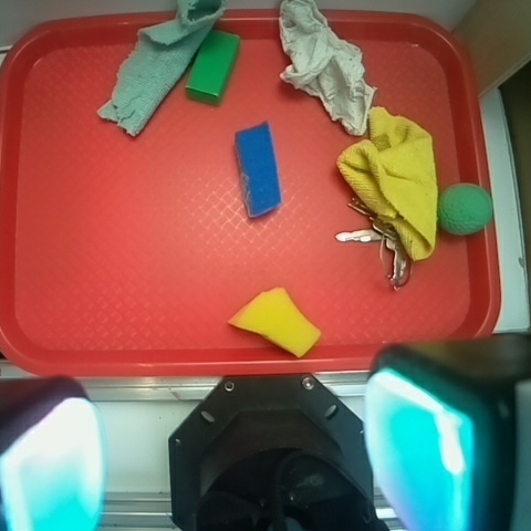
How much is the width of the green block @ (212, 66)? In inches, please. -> Around 1.2 inches
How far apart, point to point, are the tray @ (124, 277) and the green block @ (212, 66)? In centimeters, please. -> Around 18.5 centimeters
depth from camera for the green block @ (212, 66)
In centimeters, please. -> Around 29.3 centimeters
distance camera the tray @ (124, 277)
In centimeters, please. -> Around 28.5 centimeters
